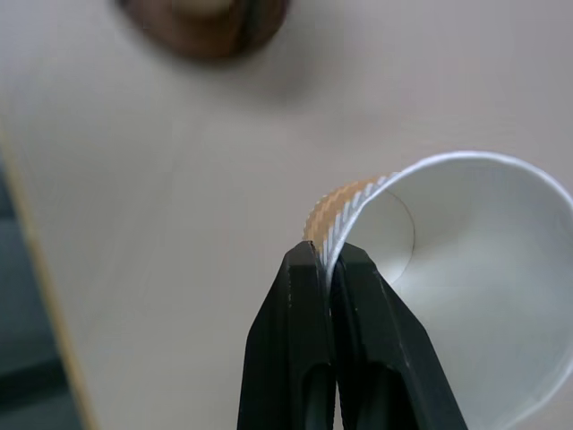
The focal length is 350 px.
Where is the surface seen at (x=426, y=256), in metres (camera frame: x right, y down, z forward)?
(0.059, 0.017, 0.142)

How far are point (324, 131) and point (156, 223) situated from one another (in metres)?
0.125

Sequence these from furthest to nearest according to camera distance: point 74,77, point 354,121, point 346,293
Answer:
point 354,121 → point 74,77 → point 346,293

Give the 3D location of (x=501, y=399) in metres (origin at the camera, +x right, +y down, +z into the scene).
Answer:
(0.055, 0.046, 0.086)

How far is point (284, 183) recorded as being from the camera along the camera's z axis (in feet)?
0.770

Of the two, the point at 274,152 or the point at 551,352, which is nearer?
the point at 551,352

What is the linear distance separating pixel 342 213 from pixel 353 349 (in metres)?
0.032

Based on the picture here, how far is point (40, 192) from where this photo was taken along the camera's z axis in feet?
0.652

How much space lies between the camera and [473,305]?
4.48 inches

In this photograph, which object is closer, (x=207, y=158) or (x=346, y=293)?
(x=346, y=293)

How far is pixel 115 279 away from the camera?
0.695ft

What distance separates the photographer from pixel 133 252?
214 millimetres

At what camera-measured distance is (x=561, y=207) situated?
0.083 metres

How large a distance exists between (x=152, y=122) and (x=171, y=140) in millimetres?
15

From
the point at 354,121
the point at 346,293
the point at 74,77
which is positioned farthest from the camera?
the point at 354,121

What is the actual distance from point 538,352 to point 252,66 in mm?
204

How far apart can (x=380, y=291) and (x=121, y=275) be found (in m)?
0.186

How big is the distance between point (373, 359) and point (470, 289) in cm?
7.6

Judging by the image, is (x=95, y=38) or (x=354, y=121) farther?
(x=354, y=121)

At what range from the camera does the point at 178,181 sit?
21.8 centimetres

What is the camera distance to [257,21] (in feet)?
0.707

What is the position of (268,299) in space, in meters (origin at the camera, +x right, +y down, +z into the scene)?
(-0.003, 0.018, 0.073)

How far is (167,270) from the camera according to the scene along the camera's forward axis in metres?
0.220
